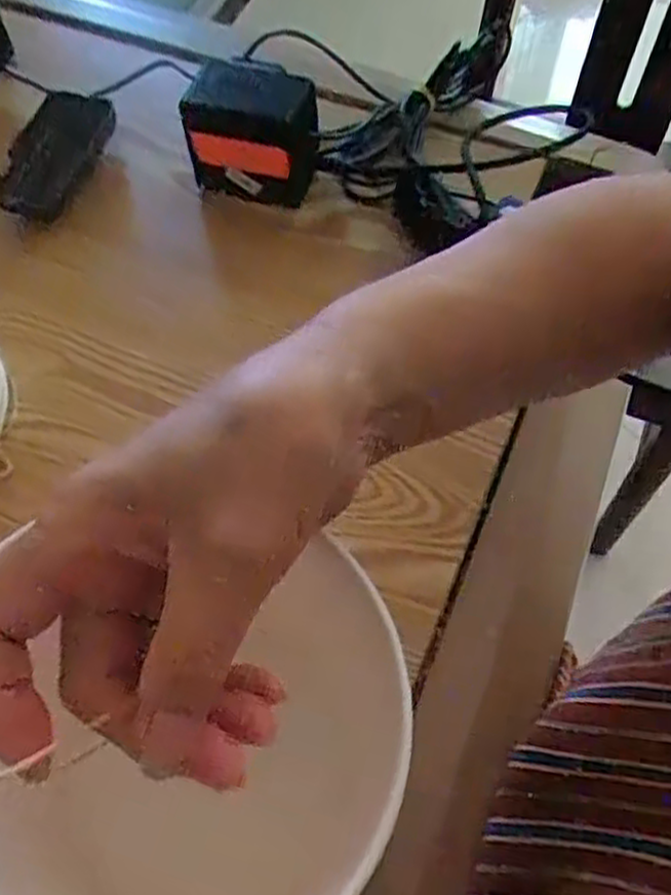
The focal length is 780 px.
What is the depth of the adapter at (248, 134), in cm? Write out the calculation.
Opposite edges: (248, 60), (248, 201)
True span ~ 9.1 cm
Apparent span = 201 - 60 = 141 px
Distance from the camera = focal length * true span / apparent span = 780 * 9.1 / 141 = 50.3 cm
